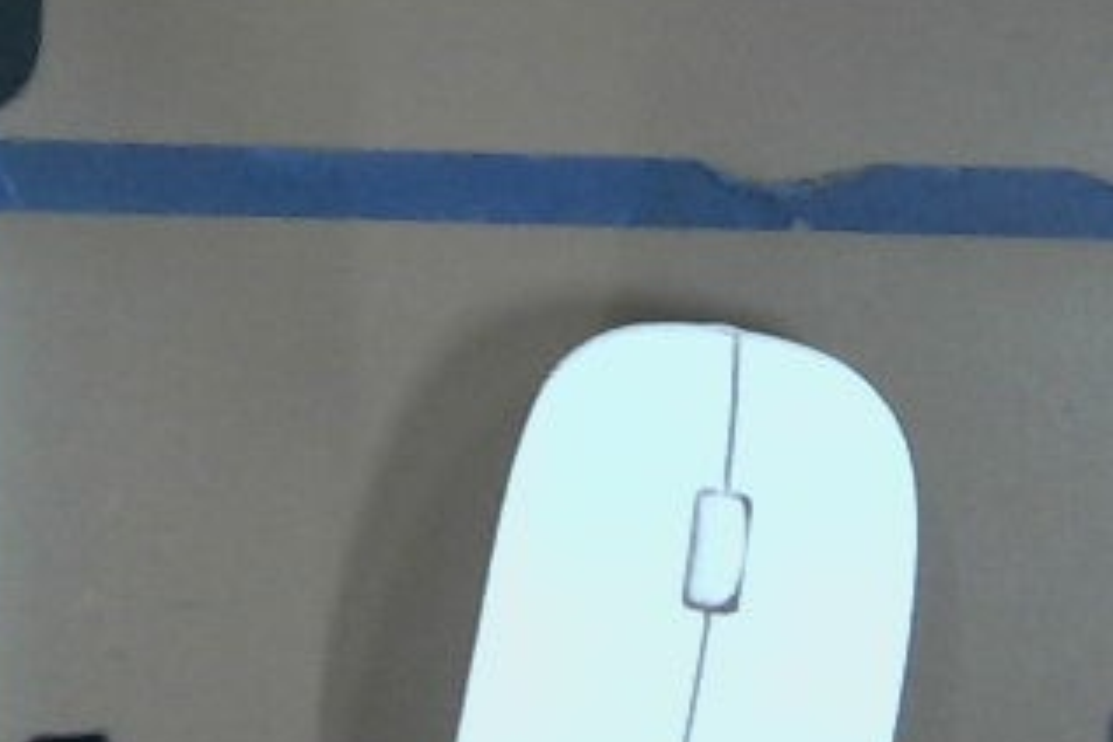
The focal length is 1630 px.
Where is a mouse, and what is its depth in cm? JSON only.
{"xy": [687, 680], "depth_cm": 21.1}
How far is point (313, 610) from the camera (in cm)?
23.1
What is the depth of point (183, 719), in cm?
23.2
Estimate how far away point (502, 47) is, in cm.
22.1
